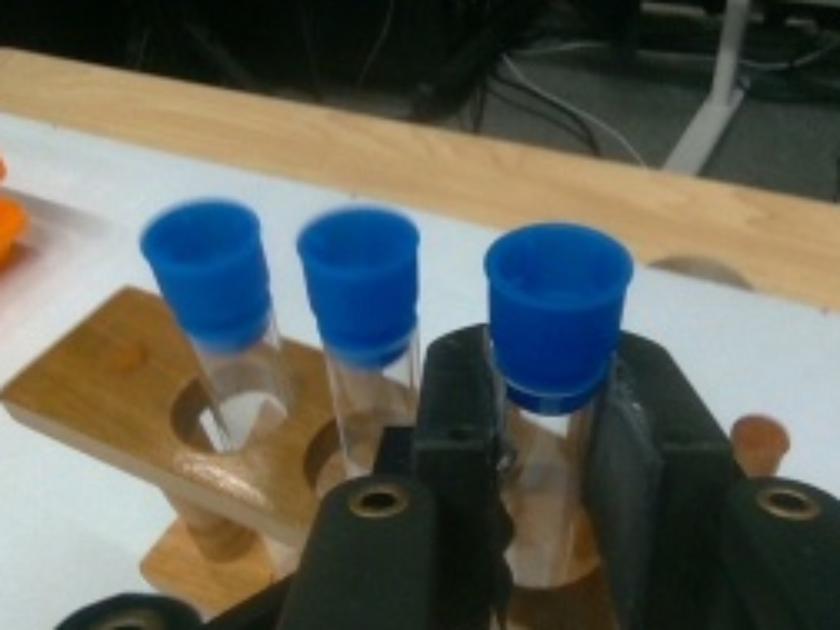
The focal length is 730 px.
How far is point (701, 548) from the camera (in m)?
0.07
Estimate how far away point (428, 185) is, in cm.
36.8
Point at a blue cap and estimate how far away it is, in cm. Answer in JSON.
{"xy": [555, 261], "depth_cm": 7.0}
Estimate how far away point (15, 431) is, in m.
0.24
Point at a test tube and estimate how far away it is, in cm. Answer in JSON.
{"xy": [358, 241], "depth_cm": 9.8}
